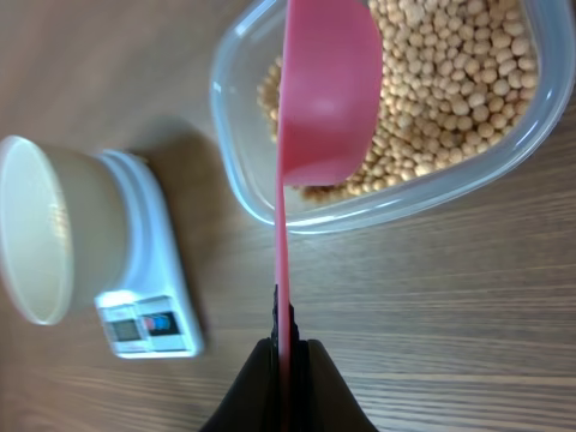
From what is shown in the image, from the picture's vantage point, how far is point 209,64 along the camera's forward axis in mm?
326

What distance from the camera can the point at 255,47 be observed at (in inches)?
8.32

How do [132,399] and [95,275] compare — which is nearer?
[95,275]

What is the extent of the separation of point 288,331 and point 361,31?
9.0 cm

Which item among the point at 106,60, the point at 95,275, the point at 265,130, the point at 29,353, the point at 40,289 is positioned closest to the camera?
the point at 265,130

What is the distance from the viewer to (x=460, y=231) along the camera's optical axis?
21.5 cm

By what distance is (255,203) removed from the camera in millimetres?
210

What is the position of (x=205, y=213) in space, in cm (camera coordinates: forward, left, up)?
(34.9, 7.3, 0.3)

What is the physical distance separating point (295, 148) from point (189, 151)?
258 mm

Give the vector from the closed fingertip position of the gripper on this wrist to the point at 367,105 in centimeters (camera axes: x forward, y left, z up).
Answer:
(2.5, -2.4, 6.9)

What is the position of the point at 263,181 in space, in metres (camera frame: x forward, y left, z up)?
(0.219, 0.014, 0.019)

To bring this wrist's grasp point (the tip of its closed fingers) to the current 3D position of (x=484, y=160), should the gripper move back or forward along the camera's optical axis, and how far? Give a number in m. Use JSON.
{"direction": "forward", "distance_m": 0.045}

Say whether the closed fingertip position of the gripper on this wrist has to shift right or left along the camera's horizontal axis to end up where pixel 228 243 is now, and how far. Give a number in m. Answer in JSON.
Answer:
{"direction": "left", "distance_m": 0.051}

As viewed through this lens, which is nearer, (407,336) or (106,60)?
(407,336)

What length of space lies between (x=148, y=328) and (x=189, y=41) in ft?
0.914

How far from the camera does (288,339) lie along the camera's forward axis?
3.33 inches

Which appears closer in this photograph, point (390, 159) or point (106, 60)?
point (390, 159)

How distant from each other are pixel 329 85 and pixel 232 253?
238 millimetres

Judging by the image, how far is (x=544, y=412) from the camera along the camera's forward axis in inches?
7.79

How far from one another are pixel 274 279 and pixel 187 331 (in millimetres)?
112

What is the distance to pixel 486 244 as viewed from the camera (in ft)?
0.679

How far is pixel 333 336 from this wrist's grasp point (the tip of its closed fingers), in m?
0.191

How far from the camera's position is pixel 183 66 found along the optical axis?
1.139ft

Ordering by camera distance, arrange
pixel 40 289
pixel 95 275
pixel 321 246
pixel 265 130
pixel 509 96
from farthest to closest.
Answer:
1. pixel 40 289
2. pixel 95 275
3. pixel 321 246
4. pixel 265 130
5. pixel 509 96

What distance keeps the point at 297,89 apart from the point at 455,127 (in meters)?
0.097

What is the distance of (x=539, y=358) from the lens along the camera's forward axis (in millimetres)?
197

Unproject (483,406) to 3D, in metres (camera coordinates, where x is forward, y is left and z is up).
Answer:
(0.217, -0.110, -0.107)
